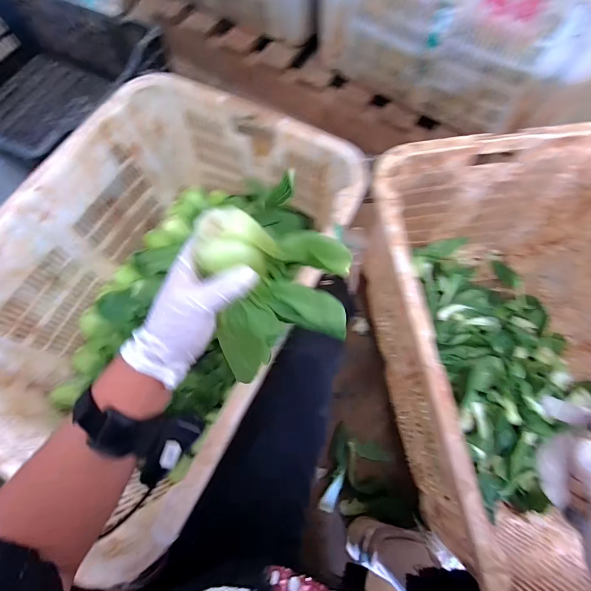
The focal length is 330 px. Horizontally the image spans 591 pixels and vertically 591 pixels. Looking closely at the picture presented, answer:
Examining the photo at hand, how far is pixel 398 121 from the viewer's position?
0.88 meters

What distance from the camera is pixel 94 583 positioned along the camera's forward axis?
1.127ft

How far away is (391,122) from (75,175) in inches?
29.60

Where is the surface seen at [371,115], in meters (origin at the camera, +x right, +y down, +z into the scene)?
(0.207, -0.492, 0.911)

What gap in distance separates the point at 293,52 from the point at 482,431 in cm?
106.1

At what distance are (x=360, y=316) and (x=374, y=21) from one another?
66.8cm

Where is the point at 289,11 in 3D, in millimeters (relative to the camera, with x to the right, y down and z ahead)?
(-17, -736, 868)

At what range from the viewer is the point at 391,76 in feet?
2.75

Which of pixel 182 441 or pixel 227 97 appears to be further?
pixel 227 97

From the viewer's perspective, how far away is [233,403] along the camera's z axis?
1.364 ft

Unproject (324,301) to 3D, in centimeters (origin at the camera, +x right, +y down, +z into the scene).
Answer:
(3.1, 0.6, 36.0)

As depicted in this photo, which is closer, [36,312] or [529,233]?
[36,312]

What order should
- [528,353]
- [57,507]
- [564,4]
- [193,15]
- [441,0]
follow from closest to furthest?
1. [57,507]
2. [564,4]
3. [441,0]
4. [528,353]
5. [193,15]

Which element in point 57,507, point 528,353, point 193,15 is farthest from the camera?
point 193,15

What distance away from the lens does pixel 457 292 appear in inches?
30.85

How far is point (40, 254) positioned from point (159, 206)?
0.28 metres

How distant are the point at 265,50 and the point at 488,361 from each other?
1.00m

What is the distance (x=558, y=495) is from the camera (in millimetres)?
250

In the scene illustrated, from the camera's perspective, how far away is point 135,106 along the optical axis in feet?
2.01

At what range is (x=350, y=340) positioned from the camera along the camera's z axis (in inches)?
31.34

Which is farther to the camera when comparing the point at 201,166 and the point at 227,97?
the point at 201,166

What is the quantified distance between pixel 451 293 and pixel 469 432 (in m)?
0.30

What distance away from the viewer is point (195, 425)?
302mm
